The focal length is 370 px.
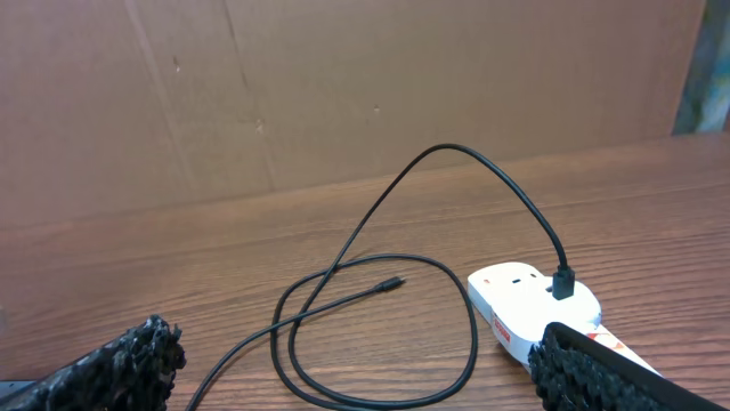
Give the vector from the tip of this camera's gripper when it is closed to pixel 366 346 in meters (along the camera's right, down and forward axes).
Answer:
(0.005, 0.086, 0.220)

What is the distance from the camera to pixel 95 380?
2.57 inches

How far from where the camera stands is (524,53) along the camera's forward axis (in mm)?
555

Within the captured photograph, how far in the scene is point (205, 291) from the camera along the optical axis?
16.52 inches

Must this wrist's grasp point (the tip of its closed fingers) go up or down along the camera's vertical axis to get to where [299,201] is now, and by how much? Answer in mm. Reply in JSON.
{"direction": "up", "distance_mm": 39}

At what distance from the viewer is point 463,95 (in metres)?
0.58

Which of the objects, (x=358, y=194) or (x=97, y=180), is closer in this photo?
(x=358, y=194)

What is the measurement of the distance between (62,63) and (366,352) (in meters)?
0.63

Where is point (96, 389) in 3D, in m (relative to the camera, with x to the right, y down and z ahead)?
(-0.047, 0.033, 0.065)

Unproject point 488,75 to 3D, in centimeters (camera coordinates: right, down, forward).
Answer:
(19.6, -19.8, 56.9)

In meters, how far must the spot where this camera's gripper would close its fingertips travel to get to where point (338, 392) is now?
0.22

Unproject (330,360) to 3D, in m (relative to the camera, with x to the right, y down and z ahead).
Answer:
(-0.026, 0.130, 0.308)

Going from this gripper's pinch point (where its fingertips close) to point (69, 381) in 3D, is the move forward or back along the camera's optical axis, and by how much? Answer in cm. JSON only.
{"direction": "back", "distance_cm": 3.2}

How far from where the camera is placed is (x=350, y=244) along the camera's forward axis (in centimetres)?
45.8

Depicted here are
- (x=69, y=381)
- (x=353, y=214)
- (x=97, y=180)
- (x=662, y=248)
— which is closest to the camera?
(x=69, y=381)

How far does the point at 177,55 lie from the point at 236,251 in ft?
1.04

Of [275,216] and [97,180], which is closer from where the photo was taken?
[275,216]

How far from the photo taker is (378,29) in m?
0.54

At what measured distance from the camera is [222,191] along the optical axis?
65.4 centimetres

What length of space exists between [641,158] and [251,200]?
2.007 ft

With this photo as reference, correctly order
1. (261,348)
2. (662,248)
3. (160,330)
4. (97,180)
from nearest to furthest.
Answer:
(160,330), (261,348), (662,248), (97,180)

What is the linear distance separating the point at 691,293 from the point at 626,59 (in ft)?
1.33

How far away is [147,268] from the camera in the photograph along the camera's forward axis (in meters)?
0.48

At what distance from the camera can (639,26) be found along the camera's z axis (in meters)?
0.54

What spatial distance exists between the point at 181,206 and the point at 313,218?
10.93 inches

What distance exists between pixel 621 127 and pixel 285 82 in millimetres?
548
